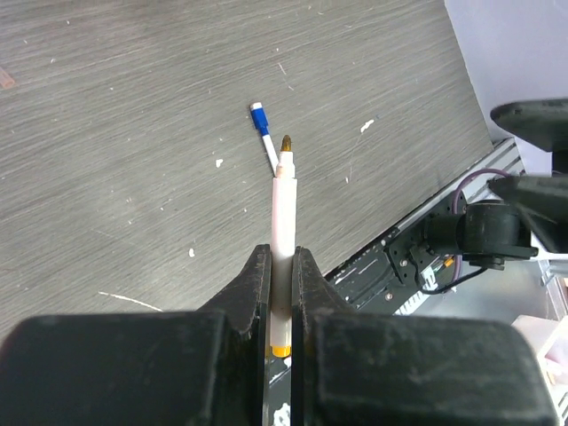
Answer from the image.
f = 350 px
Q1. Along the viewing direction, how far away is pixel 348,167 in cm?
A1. ~49.1cm

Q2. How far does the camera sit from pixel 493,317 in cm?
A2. ~63.6cm

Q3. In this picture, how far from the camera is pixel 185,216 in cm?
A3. ~38.0cm

